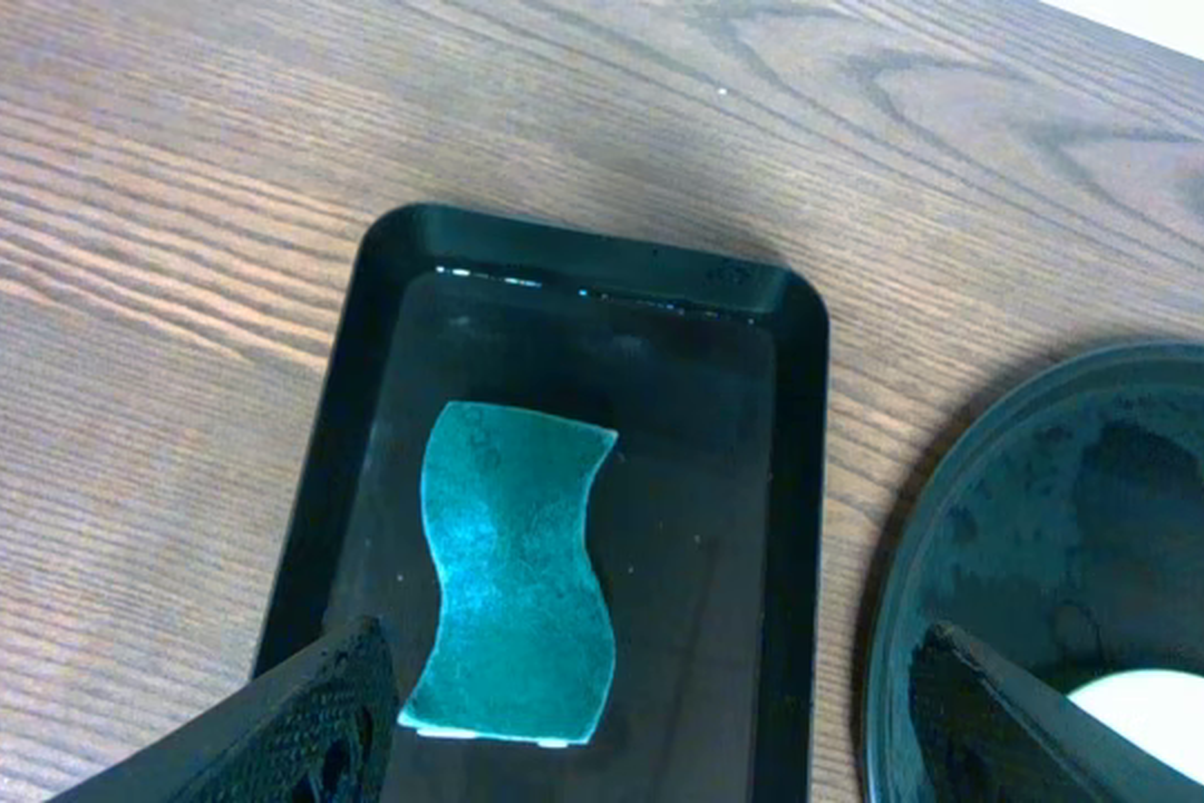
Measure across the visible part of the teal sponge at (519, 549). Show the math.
True size ≈ 11.5 cm
Opposite edges: (502, 740), (532, 411)
Size in the image = sqrt((532 - 502)^2 + (740 - 411)^2) = 330 px
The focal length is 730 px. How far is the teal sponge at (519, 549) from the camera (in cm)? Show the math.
Depth = focal length * true size / size in the image = 730 * 11.5 / 330 = 25.4 cm
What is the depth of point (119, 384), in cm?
28.3
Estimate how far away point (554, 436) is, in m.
0.274
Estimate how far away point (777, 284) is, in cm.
31.3
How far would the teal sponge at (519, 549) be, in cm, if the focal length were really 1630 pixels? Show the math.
Depth = focal length * true size / size in the image = 1630 * 11.5 / 330 = 56.8 cm
